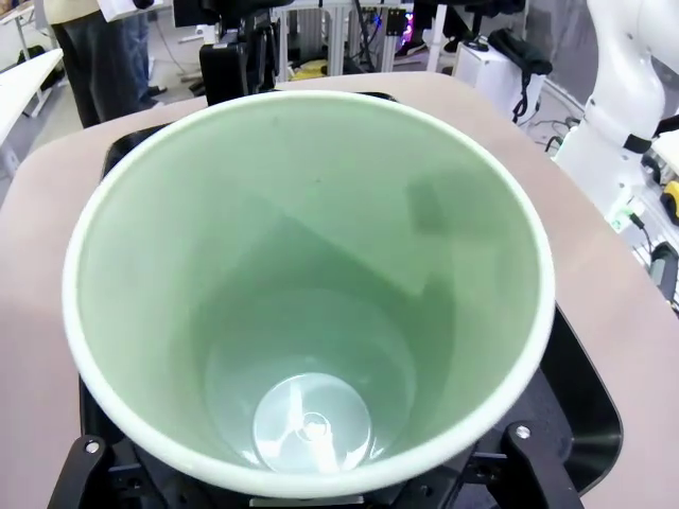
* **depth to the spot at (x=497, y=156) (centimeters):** 36.5
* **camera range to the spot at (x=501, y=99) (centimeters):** 178.7
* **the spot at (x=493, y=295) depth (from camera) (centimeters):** 8.2
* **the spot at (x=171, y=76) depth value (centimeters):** 237.2
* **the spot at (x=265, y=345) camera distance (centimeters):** 15.4
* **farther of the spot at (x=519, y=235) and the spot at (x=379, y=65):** spot at (x=379, y=65)
